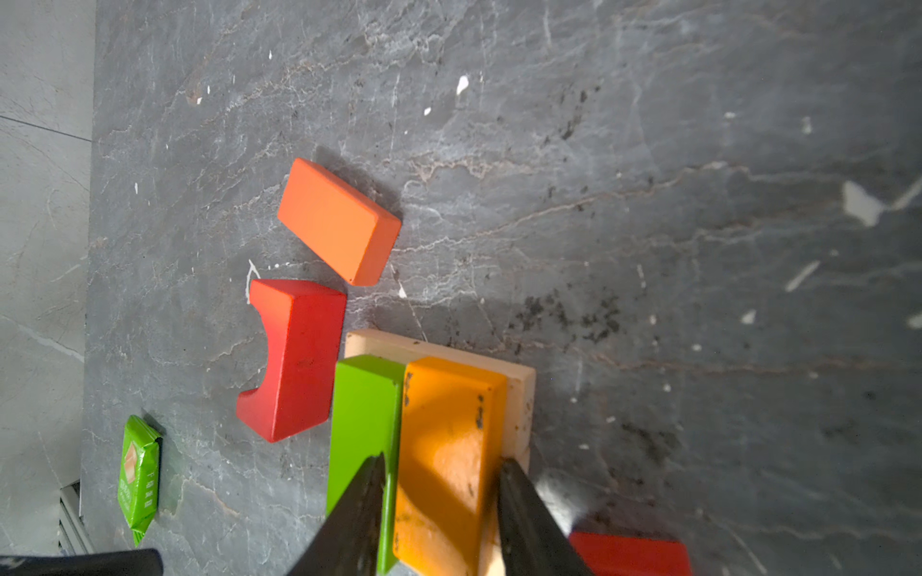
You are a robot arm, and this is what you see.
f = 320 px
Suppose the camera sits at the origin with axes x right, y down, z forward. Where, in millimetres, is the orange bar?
(3, 29, 90)
